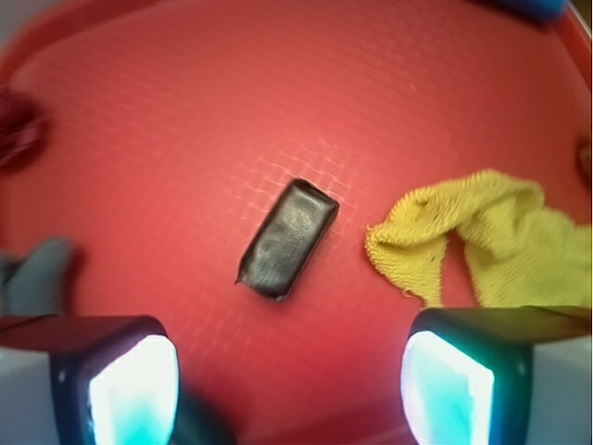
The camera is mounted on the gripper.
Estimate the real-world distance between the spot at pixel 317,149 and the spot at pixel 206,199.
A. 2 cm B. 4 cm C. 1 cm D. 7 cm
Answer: D.
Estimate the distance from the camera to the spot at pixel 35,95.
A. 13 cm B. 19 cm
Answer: B.
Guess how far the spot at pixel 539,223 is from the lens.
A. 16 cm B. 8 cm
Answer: A.
